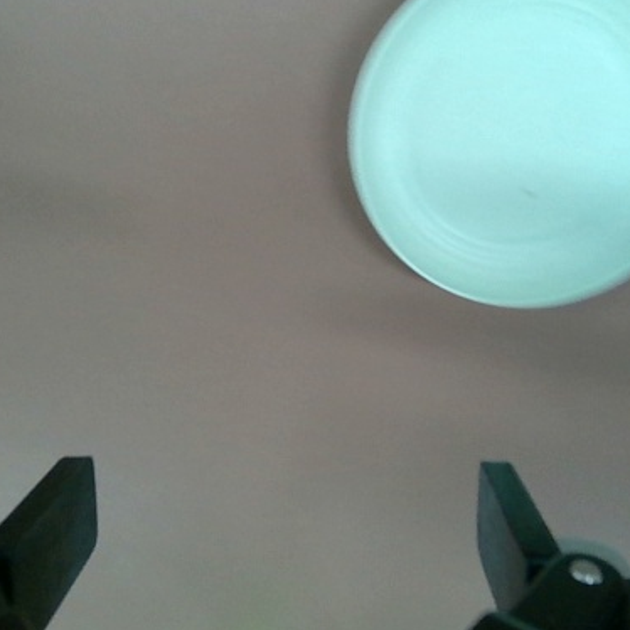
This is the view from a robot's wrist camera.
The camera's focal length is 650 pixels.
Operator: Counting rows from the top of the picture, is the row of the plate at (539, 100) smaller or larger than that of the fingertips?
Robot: Smaller.
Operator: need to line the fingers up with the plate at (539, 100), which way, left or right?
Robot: Right.
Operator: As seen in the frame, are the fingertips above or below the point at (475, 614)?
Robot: Above.
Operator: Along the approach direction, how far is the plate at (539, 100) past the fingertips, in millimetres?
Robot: 265 mm.
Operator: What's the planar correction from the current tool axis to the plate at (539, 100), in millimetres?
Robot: 143 mm to the right, then 118 mm up.
